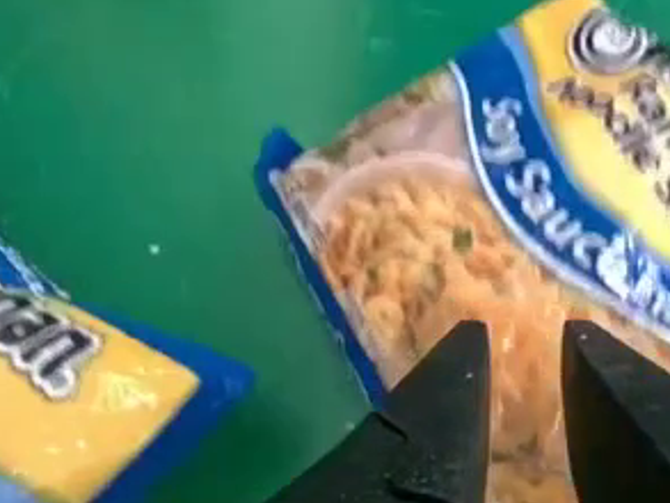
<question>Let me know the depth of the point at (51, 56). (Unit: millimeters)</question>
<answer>approx. 279 mm</answer>
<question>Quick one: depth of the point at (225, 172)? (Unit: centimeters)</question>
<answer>approx. 23 cm</answer>
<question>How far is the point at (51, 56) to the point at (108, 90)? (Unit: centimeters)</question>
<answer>approx. 3 cm</answer>
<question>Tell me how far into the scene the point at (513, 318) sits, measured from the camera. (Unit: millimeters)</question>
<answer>approx. 139 mm</answer>
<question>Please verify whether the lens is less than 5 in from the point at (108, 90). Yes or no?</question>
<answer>no</answer>
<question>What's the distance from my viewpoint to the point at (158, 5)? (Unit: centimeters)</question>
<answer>approx. 29 cm</answer>
